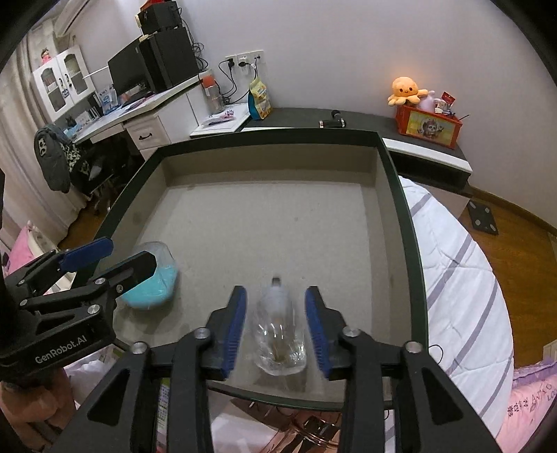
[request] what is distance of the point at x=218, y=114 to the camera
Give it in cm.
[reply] 113.7 centimetres
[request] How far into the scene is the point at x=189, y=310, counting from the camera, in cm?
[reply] 16.1 centimetres
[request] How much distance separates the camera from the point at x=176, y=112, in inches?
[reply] 36.8 inches
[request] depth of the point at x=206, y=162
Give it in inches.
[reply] 10.2 inches
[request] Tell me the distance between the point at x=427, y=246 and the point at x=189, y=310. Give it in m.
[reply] 0.221 metres
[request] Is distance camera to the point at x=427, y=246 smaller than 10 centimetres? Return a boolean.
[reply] false
